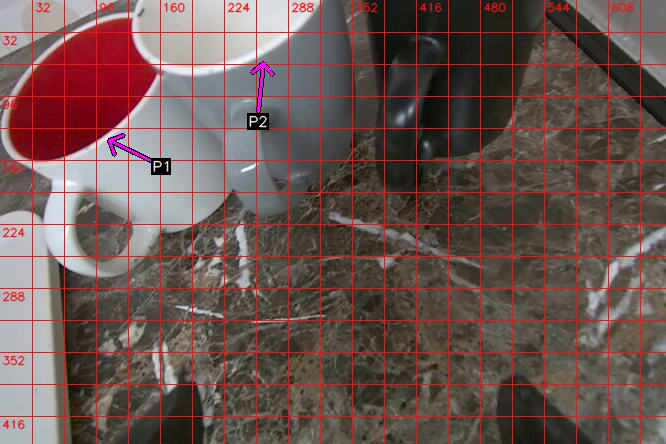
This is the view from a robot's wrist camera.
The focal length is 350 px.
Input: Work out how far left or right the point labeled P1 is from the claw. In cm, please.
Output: 9.6 left
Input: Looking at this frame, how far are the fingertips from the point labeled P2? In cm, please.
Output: 9.9
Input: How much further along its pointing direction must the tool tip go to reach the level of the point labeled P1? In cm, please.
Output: 7.6
